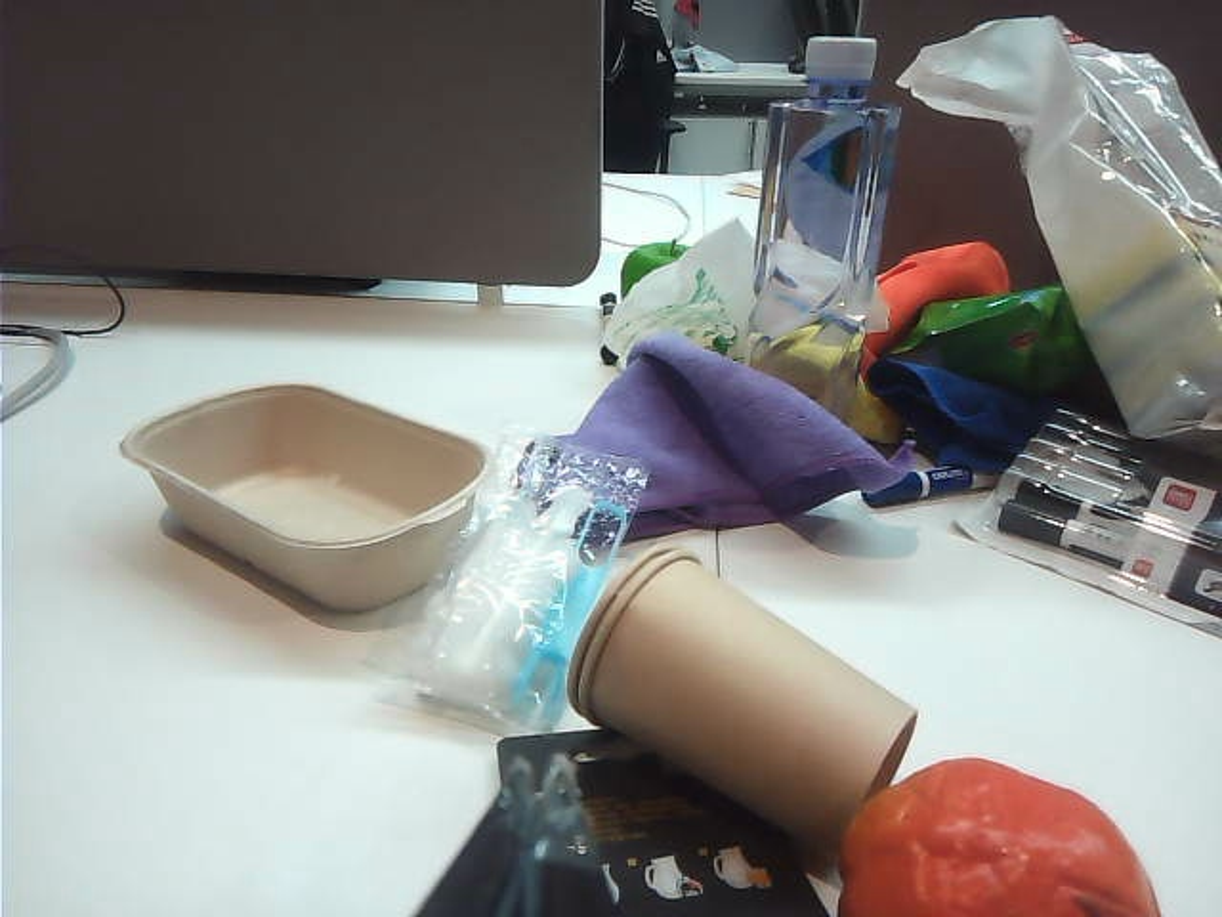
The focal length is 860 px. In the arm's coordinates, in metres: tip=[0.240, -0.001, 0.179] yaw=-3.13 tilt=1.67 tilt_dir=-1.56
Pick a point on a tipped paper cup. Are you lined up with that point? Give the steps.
Tipped paper cup: at (734, 690)
Spot straight below the gripper: below the image
Error right in the image ≈ 0.045 m
Error up in the image ≈ 0.149 m
Image right, in the arm's axes = (cos(yaw), sin(yaw)) = (cos(-3.13), sin(-3.13)) = (-1.000, -0.012)
Image up, in the arm's axes = (-sin(yaw), cos(yaw)) = (0.012, -1.000)
Move = error right · image right + error up · image up = 0.045 · (-1.000, -0.012) + 0.149 · (0.012, -1.000) = (-0.043, -0.150) m
New position = tip + move = (0.240, -0.001) + (-0.043, -0.150) = (0.197, -0.151) m
Distance to move = √((-0.043)² + (-0.150)²) = 0.156 m
Lined up (within 0.02 m)? 0.156 ≥ 0.02, so no
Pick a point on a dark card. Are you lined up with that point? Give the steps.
Dark card: at (648, 862)
Spot straight below the gripper: below the image
Error right in the image ≈ 0.020 m
Error up in the image ≈ 0.128 m
Image right, in the arm's axes = (cos(yaw), sin(yaw)) = (cos(-3.13), sin(-3.13)) = (-1.000, -0.012)
Image up, in the arm's axes = (-sin(yaw), cos(yaw)) = (0.012, -1.000)
Move = error right · image right + error up · image up = 0.020 · (-1.000, -0.012) + 0.128 · (0.012, -1.000) = (-0.018, -0.128) m
New position = tip + move = (0.240, -0.001) + (-0.018, -0.128) = (0.222, -0.129) m
Distance to move = √((-0.018)² + (-0.128)²) = 0.129 m
Lined up (within 0.02 m)? 0.129 ≥ 0.02, so no
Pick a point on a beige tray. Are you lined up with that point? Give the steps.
Beige tray: at (306, 490)
Spot straight below the gripper: below the image
Error right in the image ≈ -0.168 m
Error up in the image ≈ 0.365 m
Image right, in the arm's axes = (cos(yaw), sin(yaw)) = (cos(-3.13), sin(-3.13)) = (-1.000, -0.012)
Image up, in the arm's axes = (-sin(yaw), cos(yaw)) = (0.012, -1.000)
Move = error right · image right + error up · image up = -0.168 · (-1.000, -0.012) + 0.365 · (0.012, -1.000) = (0.172, -0.363) m
New position = tip + move = (0.240, -0.001) + (0.172, -0.363) = (0.412, -0.364) m
Distance to move = √(0.172² + (-0.363)²) = 0.402 m
Lined up (within 0.02 m)? 0.402 ≥ 0.02, so no
